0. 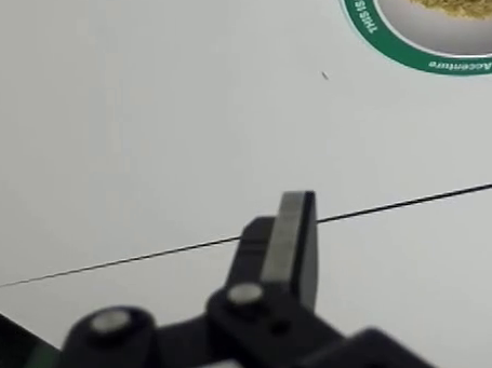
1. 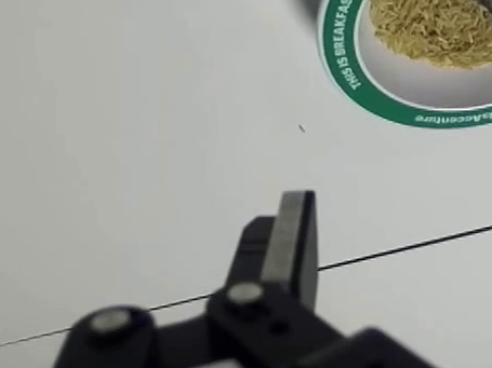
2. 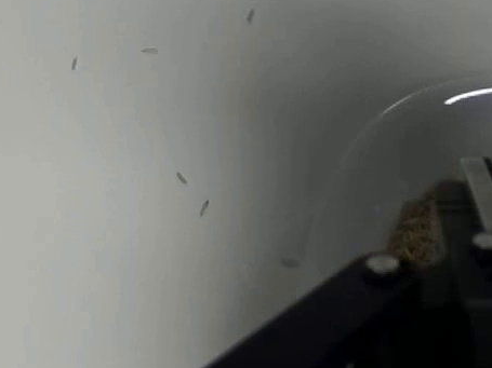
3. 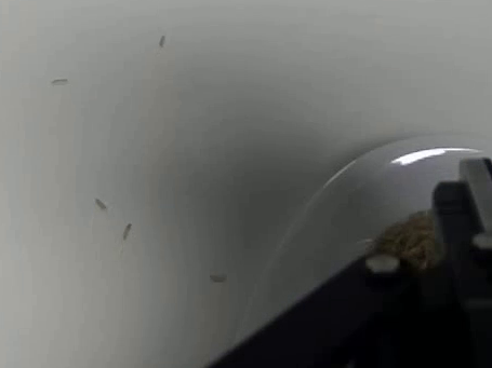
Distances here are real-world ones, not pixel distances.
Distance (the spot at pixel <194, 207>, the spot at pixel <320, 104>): 8.0 cm
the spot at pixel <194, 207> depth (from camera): 36.3 cm
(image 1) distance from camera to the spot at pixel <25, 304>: 65.7 cm
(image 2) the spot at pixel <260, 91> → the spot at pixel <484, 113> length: 11.3 cm
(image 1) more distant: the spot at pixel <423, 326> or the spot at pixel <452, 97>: the spot at pixel <423, 326>
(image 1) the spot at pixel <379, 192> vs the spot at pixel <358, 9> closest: the spot at pixel <358, 9>
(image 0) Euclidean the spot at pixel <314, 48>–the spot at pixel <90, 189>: 24.0 cm
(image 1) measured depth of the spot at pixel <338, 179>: 53.7 cm
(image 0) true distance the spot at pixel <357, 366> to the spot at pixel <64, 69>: 45.4 cm
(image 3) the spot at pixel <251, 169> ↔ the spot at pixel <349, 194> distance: 5.0 cm
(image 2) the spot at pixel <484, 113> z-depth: 34.5 cm
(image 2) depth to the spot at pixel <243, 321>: 34.6 cm
